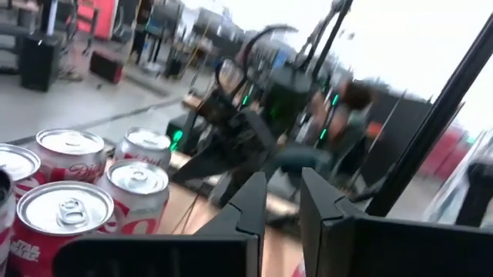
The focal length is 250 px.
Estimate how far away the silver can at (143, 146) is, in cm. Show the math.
Actual span ~ 5.3 cm
Edge pixels: (120, 142), (170, 151)
Apparent span = sqrt((170 - 120)**2 + (151 - 142)**2) = 51 px
Distance = focal length * actual span / apparent span = 250 * 5.3 / 51 = 26.0 cm
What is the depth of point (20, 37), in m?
2.827
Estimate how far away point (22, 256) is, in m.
0.141
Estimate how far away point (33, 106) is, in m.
2.533
